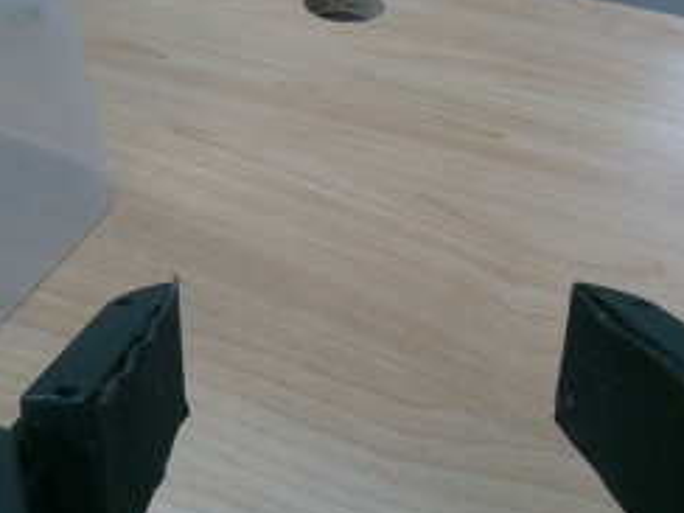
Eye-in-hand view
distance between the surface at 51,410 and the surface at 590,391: 3.0 inches
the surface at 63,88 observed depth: 7.5 inches
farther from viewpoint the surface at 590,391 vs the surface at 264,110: The surface at 264,110
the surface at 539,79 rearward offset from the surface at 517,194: 2.7 inches
